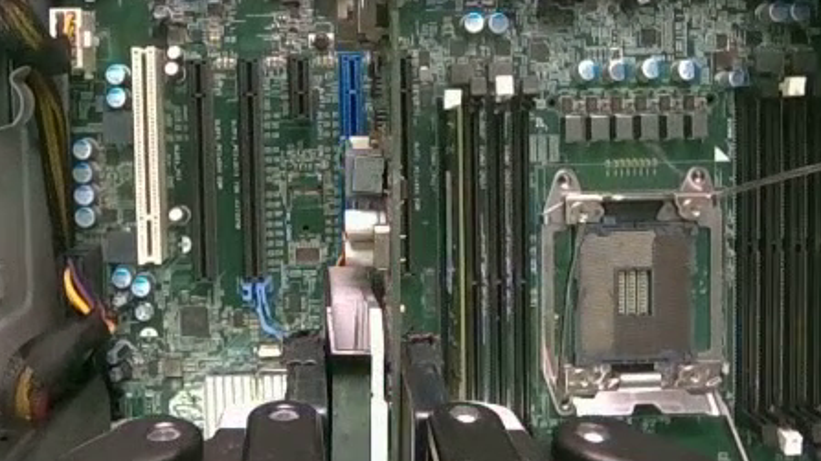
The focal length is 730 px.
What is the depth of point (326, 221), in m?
0.30
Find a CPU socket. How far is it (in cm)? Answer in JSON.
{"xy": [630, 259], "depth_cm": 30.1}
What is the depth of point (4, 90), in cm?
25.5
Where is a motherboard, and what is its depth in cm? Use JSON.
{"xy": [537, 140], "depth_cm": 30.2}
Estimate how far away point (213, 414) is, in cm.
30.1
